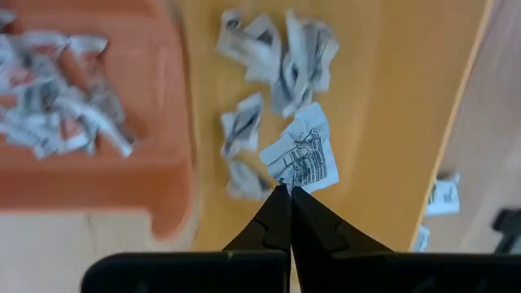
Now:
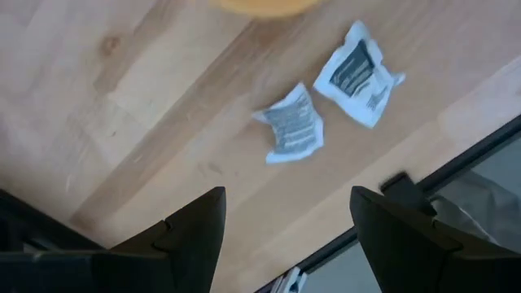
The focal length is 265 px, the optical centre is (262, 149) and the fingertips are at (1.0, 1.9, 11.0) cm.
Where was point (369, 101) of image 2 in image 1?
[444, 199]
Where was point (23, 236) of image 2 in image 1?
out of view
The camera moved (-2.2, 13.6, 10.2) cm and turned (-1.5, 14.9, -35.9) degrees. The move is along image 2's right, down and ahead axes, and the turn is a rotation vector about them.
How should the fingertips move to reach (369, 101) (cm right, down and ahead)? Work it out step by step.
Same point in image 1: (444, 199)
Lens distortion: small
With the camera's turn undone = (444, 199) rotated by (1.5, -14.9, 35.9) degrees = (307, 254)
Shift in y = 254 - 101 = 153 px
Pixels from centre = 254 - 149 = 105 px
Depth = (focal length * move down - pixels from centre * move ahead) / shift = (265 * 13.6 - 105 * 10.2) / 153 = (3604 - 1071) / 153 = 2533 / 153 = 16.6 cm
Right of the camera = (x - centre x) * depth / focal length = (369 - 262) * 16.6 / 265 = 6.7 cm
Down from the camera = (y - centre y) * depth / focal length = (101 - 149) * 16.6 / 265 = -3.0 cm
From the fingertips = (right, down, depth) - fingertips = (6.7, -3.0, 16.6) - (1.0, 1.9, 11.0) = (5.7, -4.9, 5.6) cm
Is that point where the fingertips would close? no
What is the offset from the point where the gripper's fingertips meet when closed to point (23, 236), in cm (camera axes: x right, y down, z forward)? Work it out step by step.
Same point in image 1: out of view, so can't triangulate
Depth ≈ 20.1 cm
Right of the camera ≈ -18.4 cm
Down from the camera ≈ 6.7 cm
From the fingertips = (right, down, depth) - fingertips = (-18.4, 6.7, 20.1) - (1.0, 1.9, 11.0) = (-19.4, 4.8, 9.1) cm
Is that point where the fingertips would close? no
